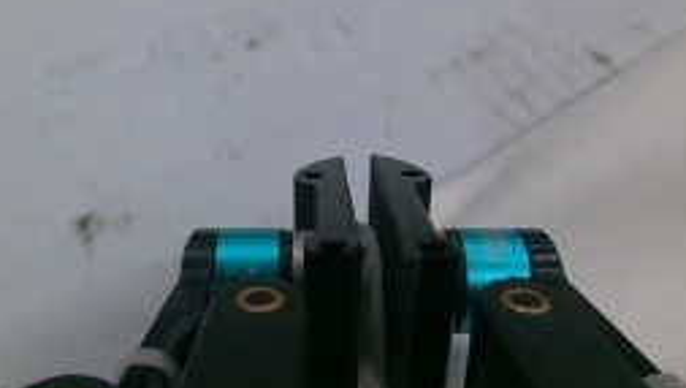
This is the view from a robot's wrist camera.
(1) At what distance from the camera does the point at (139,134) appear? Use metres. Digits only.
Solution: 0.149
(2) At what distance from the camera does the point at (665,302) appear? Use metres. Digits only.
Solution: 0.162
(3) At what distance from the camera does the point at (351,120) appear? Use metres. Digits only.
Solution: 0.170
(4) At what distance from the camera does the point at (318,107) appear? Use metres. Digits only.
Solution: 0.170
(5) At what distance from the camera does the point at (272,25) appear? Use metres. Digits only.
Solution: 0.184
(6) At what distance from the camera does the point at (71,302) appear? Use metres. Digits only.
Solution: 0.122
